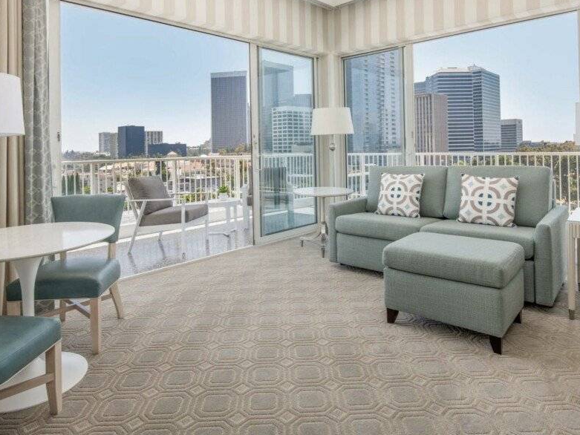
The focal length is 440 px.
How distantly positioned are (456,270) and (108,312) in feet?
7.48

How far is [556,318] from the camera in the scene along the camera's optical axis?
268 centimetres

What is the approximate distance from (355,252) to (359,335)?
1355 millimetres

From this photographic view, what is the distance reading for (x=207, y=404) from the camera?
1.85 meters

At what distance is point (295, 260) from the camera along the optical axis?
4.33 metres

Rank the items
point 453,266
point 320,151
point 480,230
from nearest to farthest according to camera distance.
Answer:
point 453,266 → point 480,230 → point 320,151

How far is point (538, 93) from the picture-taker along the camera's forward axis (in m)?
5.67

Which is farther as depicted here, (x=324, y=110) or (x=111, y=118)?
(x=111, y=118)

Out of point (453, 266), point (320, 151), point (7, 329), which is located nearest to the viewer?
point (7, 329)

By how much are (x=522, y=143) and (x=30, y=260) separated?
5937 mm

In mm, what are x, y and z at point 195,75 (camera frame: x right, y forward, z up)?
(-1585, 7361, 2393)

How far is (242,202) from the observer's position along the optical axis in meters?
6.01

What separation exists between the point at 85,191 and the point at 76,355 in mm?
4073

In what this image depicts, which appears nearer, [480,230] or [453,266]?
[453,266]

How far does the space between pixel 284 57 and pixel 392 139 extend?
1660 millimetres

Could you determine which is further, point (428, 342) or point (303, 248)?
point (303, 248)

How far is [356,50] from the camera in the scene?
213 inches

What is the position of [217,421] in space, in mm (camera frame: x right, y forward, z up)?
(-289, 1733, -810)

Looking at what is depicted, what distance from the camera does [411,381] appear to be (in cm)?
200

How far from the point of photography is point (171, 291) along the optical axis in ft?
11.3

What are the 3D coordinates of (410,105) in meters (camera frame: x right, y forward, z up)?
(1.41, 5.09, 1.32)

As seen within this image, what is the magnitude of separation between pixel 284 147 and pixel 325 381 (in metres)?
3.74

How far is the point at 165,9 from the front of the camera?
3.85m
